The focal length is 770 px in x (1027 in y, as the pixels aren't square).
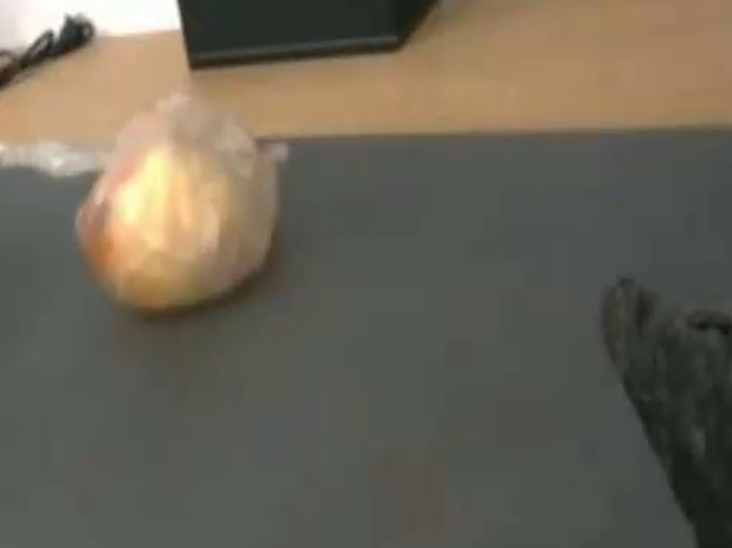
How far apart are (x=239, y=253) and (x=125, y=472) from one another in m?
0.10

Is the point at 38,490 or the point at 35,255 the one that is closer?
the point at 38,490

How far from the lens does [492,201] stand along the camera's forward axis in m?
0.41

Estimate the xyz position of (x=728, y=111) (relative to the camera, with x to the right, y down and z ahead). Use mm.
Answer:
(186, -64, 446)

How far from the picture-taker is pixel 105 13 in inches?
33.79

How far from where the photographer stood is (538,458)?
0.28 m

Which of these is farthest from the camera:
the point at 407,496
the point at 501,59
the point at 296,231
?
the point at 501,59

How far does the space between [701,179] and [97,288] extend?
0.31 m

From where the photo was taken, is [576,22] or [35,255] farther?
[576,22]

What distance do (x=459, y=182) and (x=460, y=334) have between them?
11.3cm

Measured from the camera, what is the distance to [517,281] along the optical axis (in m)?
0.36

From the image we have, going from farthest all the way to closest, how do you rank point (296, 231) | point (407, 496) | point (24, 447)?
point (296, 231) → point (24, 447) → point (407, 496)

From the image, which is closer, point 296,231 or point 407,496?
point 407,496

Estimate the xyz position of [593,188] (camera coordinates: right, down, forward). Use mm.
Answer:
(109, -31, 406)

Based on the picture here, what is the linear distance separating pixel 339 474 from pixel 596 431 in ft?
0.30

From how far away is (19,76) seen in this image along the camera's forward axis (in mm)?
805

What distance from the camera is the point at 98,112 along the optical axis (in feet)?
2.15

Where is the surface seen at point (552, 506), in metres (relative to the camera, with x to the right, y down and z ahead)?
(0.059, 0.057, 0.265)

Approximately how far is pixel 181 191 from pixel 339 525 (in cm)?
15.0

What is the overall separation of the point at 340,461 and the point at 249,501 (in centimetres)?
3.6

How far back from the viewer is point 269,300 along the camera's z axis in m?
0.38

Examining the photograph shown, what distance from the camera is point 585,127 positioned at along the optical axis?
0.46 m

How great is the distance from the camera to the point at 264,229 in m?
0.39
